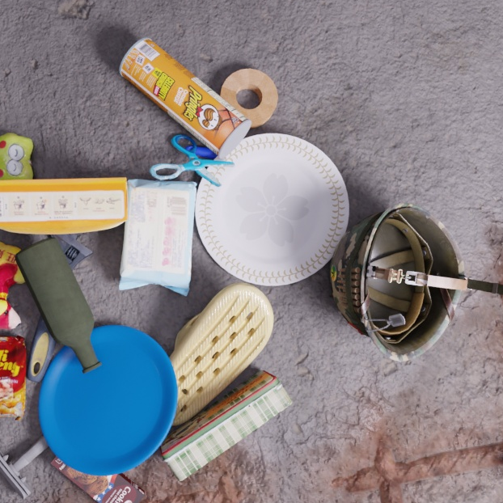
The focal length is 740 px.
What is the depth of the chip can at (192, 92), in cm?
116.7
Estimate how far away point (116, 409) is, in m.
1.109
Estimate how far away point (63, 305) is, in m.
1.085
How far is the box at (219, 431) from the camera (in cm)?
110.9
